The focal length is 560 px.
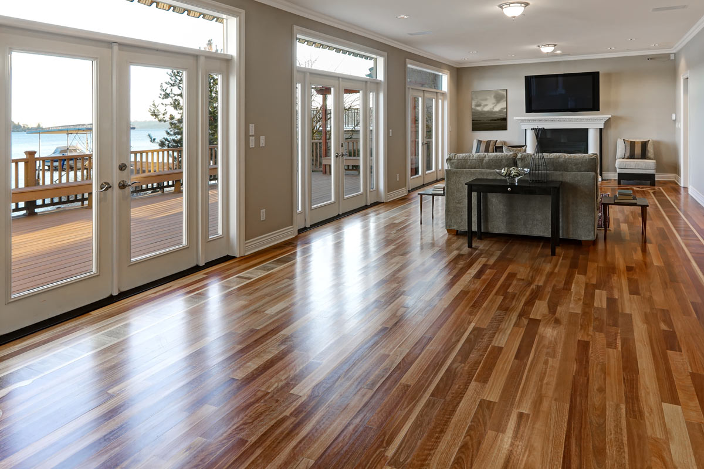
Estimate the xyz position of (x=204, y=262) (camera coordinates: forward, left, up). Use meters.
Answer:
(4.90, 1.30, -0.25)

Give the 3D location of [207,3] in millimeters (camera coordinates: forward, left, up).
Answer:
(4570, 1183, 1897)

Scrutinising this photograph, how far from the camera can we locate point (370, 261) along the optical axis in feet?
16.5

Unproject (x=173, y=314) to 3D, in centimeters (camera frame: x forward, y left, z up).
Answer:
(362, 116, -52)

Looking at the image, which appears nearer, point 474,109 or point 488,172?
point 488,172

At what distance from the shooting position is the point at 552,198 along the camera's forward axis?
5.15m

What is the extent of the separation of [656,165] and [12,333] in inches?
440

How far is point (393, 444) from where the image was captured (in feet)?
6.92

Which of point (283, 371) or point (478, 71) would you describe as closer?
point (283, 371)

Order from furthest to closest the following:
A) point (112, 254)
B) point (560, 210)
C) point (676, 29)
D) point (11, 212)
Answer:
point (676, 29) → point (560, 210) → point (112, 254) → point (11, 212)

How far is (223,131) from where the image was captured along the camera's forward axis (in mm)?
5078

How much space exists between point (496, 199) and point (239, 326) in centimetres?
345

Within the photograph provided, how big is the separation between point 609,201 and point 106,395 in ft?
16.9

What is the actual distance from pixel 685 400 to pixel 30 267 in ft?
11.8

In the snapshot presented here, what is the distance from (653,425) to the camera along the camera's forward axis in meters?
2.21

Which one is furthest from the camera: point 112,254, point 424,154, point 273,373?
point 424,154

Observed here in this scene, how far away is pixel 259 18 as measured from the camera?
5.32m

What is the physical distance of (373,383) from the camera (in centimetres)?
263

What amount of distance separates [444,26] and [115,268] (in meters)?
5.58

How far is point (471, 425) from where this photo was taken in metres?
2.24

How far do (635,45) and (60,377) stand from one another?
408 inches

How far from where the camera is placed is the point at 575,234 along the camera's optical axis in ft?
18.2
